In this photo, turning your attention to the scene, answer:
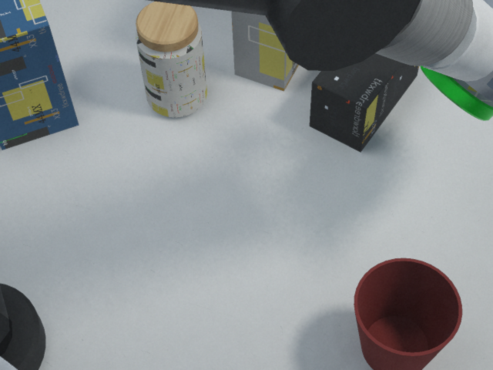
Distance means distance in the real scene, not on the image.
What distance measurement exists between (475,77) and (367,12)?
0.629 feet

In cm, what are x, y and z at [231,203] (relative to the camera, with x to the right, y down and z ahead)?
(-1.5, 1.9, 90.0)

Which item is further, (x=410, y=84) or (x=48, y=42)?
(x=410, y=84)

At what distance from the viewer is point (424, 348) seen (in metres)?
0.803

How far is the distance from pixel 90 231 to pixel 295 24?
46.1 cm

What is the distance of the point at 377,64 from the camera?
2.956ft

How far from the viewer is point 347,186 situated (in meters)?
0.908

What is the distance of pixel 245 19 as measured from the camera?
0.913 m

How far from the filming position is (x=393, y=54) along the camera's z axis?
0.594 meters

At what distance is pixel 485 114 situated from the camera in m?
0.729

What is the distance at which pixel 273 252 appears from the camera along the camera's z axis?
0.867 meters

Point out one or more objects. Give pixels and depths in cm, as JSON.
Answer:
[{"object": "jar", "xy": [171, 58], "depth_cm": 87.8}]

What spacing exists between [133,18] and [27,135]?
0.684 feet

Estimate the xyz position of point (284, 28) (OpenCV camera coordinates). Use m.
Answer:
(0.021, -0.087, 0.488)

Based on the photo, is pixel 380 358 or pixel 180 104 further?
pixel 180 104

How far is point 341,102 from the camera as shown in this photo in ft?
2.909

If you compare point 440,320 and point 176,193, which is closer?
point 440,320

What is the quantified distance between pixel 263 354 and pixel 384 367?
0.112 meters
